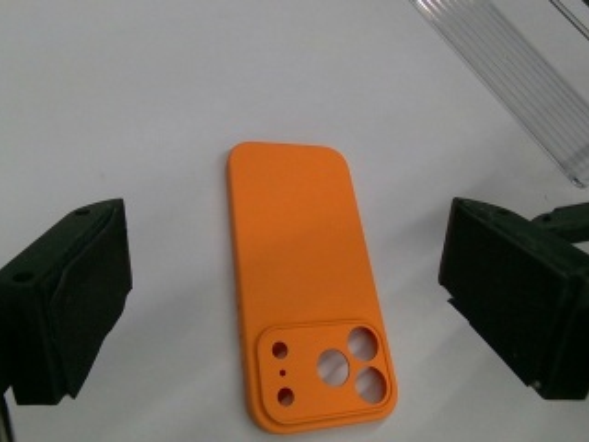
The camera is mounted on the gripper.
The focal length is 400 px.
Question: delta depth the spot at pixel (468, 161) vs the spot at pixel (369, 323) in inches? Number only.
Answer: 4

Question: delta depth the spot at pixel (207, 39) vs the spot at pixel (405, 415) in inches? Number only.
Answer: 2

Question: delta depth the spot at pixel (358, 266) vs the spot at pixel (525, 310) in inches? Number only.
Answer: 6

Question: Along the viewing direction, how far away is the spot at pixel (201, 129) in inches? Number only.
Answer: 9

